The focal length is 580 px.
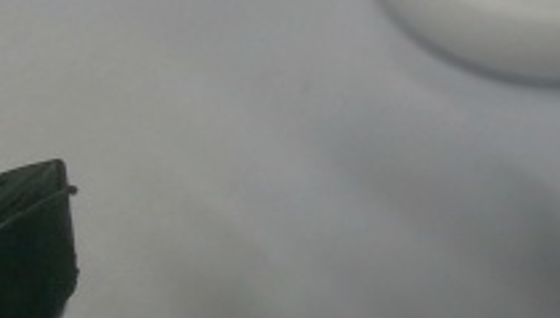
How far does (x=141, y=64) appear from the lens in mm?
197

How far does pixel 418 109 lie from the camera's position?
17.2 cm

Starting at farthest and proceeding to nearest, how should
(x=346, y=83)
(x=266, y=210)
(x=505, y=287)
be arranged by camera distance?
(x=346, y=83)
(x=266, y=210)
(x=505, y=287)

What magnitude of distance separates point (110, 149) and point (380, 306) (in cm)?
9.4

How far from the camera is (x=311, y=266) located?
5.89 inches

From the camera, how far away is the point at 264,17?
0.201m

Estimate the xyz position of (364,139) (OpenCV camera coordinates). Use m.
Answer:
(0.025, -0.006, 0.169)

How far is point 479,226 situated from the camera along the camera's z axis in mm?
149

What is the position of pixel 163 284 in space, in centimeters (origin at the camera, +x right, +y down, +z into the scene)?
(-3.1, 3.3, 15.2)

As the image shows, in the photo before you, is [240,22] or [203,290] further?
[240,22]

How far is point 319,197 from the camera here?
160 mm

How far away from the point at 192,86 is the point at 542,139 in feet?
0.354

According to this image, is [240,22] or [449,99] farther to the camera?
[240,22]

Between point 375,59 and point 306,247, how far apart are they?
68mm

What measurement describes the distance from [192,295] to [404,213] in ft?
0.197

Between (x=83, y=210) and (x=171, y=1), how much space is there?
8.7 centimetres

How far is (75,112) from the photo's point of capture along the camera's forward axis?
0.619 ft

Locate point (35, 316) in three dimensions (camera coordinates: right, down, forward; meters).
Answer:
(-0.033, 0.021, 0.078)

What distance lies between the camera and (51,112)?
0.190 metres

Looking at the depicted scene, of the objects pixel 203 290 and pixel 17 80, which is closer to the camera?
pixel 203 290

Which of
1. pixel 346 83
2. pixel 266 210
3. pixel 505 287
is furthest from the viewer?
pixel 346 83

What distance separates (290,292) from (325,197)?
1.13 inches

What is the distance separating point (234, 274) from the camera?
0.151m
